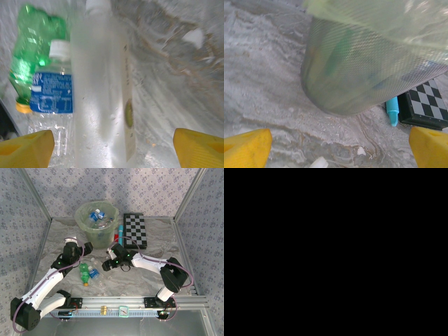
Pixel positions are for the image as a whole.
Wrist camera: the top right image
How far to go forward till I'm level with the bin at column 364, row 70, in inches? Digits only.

4.0

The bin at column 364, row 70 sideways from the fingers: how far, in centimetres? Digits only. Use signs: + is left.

-3.2

